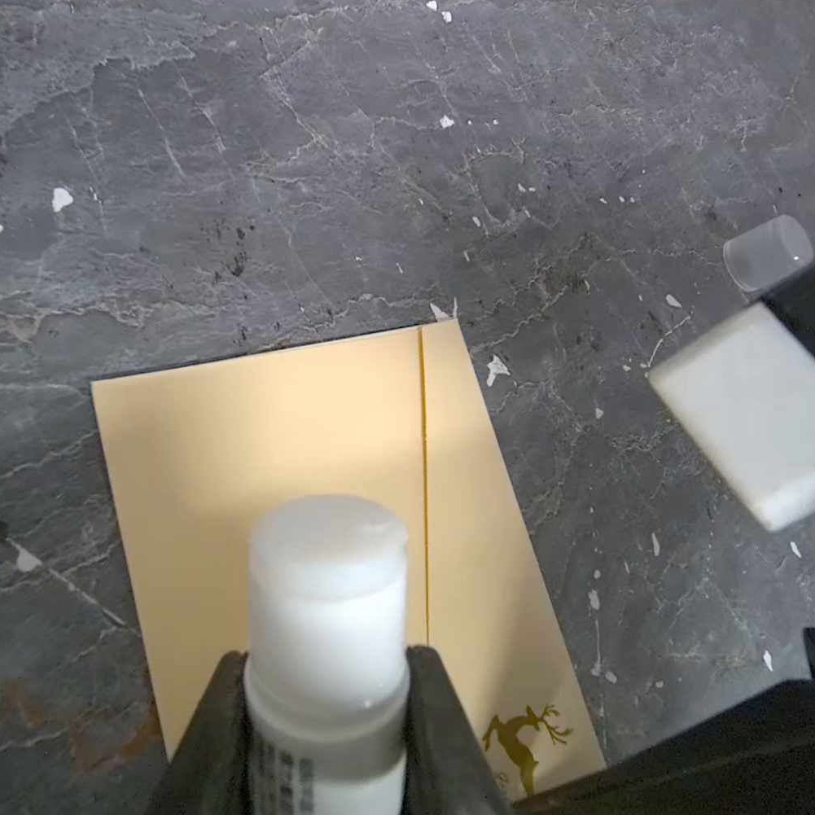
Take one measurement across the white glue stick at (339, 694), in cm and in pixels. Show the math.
Actual span ≈ 2.2 cm
Edge pixels: (246, 694), (406, 694)
Apparent span = 406 - 246 = 160 px
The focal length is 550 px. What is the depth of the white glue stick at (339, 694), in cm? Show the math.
Distance from the camera = focal length × actual span / apparent span = 550 × 2.2 / 160 = 7.6 cm
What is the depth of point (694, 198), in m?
0.266
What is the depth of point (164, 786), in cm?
6.7
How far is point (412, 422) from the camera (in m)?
0.157
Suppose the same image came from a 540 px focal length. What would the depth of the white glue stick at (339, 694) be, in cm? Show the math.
Distance from the camera = focal length × actual span / apparent span = 540 × 2.2 / 160 = 7.4 cm
